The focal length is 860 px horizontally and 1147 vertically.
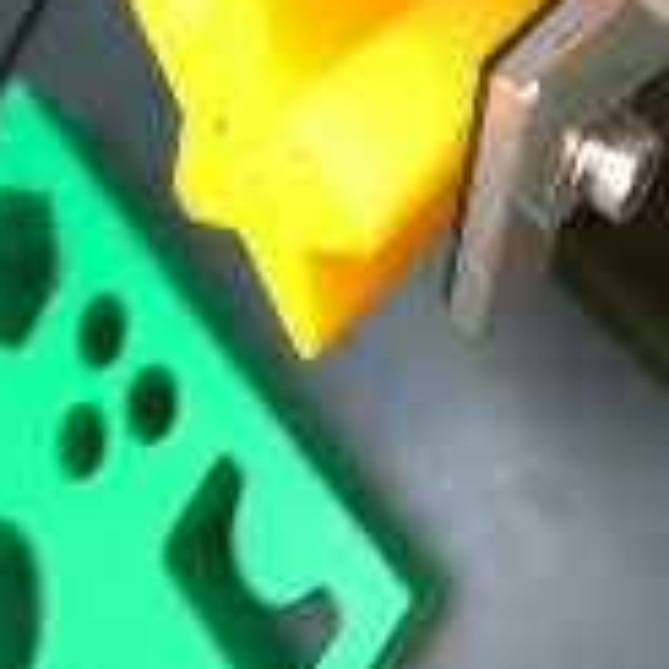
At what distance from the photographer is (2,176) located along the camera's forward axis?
0.346 metres

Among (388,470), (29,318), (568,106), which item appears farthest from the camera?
(29,318)

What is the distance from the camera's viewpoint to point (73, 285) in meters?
0.326

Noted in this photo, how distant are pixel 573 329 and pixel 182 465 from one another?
14.4 centimetres

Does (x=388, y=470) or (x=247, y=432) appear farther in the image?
(x=388, y=470)

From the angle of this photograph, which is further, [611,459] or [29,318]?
[29,318]

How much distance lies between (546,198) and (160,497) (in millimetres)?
215

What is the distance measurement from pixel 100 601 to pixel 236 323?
0.097 meters

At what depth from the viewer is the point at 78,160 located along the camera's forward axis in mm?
335

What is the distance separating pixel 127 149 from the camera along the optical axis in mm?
386

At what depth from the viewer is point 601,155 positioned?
0.110 meters

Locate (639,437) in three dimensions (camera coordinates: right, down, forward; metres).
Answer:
(0.104, 0.027, 0.296)

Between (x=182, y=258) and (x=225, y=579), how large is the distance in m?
0.101

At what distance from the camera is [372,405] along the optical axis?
331 mm

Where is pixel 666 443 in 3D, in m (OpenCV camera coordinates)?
(0.113, 0.028, 0.293)

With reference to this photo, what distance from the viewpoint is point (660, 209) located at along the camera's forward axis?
0.970 feet

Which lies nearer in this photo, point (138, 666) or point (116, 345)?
point (138, 666)

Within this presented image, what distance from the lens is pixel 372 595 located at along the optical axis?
271 mm

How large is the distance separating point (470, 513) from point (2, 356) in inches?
7.39

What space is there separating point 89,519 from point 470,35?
0.738 feet

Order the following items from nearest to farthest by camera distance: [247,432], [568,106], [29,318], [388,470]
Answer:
1. [568,106]
2. [247,432]
3. [388,470]
4. [29,318]

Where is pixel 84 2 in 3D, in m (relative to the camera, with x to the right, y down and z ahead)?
(-0.121, -0.121, 0.406)

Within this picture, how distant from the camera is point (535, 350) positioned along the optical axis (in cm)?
31.2
